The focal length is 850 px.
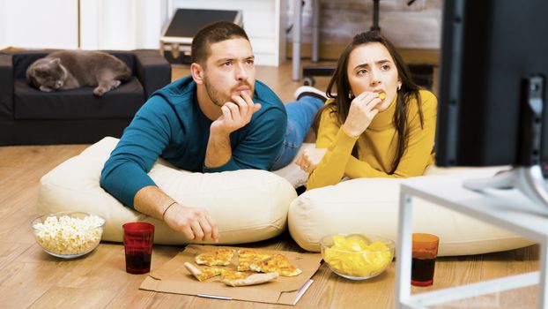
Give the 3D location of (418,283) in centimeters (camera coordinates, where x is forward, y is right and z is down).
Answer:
(231, 39, 35)

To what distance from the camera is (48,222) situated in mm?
2467

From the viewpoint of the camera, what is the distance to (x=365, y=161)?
2.85 metres

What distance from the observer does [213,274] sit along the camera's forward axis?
2.33 meters

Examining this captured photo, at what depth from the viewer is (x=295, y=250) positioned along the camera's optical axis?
2.62 m

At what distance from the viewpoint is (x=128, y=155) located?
265 centimetres

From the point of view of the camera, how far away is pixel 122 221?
258 cm

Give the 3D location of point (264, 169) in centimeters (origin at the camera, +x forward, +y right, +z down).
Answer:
(292, -3, 5)

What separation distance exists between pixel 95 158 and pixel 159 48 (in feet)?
10.8

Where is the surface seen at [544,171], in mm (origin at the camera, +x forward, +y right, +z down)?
(1452, 462, 29)

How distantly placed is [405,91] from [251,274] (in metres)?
0.85

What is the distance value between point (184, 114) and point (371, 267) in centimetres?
87

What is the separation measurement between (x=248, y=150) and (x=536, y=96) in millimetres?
1618

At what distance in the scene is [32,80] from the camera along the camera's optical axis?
4020 millimetres

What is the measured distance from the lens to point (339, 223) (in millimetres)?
2477

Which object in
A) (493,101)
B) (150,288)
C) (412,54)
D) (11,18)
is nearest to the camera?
(493,101)

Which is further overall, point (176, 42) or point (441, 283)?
point (176, 42)

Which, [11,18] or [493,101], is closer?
[493,101]

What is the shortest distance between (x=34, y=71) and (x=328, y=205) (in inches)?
80.5

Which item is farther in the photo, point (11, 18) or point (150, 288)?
point (11, 18)

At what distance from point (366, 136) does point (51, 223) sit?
1051 mm

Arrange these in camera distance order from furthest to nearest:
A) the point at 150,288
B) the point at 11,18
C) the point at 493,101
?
the point at 11,18, the point at 150,288, the point at 493,101

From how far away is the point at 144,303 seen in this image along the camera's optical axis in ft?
7.16
